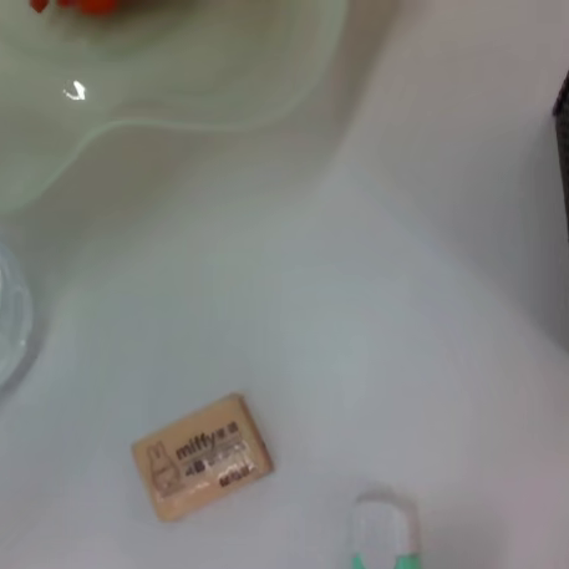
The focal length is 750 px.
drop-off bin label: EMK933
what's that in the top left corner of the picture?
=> it's a pale green dish with a wavy edge.
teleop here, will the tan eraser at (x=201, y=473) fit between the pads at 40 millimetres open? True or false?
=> true
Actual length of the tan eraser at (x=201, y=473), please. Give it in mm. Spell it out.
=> thirty-two millimetres
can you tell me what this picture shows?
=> a white surface with a small tan miffy eraser, part of a pale green dish, a clear round item at the left edge, a white and green object at the bottom and something dark on the right.
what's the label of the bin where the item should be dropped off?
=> the drop-off bin label is EMK933.
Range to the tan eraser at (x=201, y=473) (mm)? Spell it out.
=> one hundred ninety-two millimetres
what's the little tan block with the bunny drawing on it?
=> a miffy eraser
